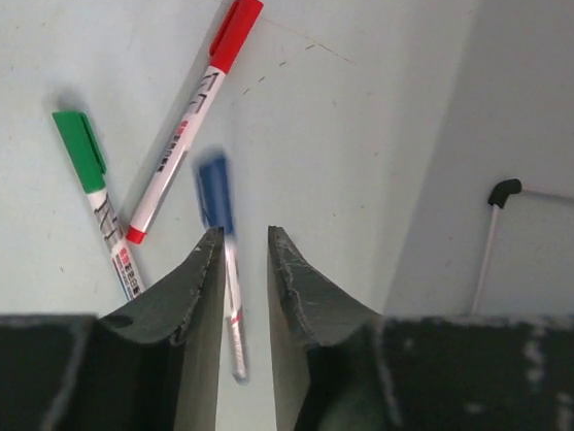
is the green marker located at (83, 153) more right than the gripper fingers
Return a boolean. false
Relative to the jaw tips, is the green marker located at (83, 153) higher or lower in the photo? higher
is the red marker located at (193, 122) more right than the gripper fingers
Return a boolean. false
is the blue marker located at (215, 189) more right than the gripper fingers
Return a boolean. false
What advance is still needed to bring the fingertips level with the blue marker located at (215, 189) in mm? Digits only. 76
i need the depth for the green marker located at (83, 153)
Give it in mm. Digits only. 215
